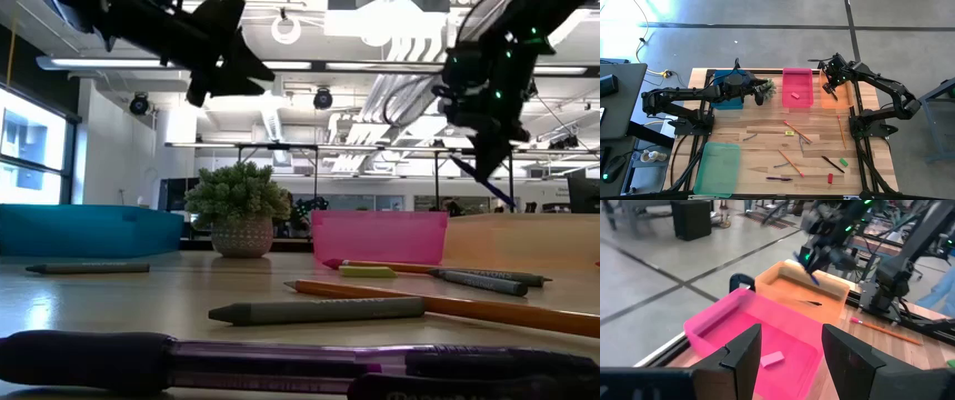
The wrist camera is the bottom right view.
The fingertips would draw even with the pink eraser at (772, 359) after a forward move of 0.217 m.
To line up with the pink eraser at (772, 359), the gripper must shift left.
